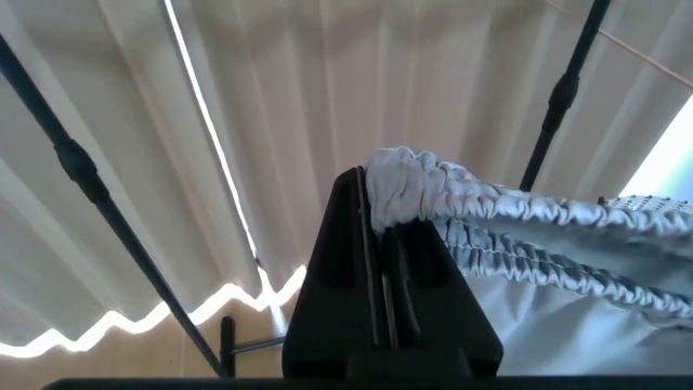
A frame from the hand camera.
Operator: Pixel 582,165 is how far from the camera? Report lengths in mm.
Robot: 1142mm
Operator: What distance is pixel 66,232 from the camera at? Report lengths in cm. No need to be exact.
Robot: 89cm
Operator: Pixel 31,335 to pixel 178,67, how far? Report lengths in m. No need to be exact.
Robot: 1.05m
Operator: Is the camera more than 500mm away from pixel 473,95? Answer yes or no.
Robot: Yes
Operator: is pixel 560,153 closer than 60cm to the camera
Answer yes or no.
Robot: No
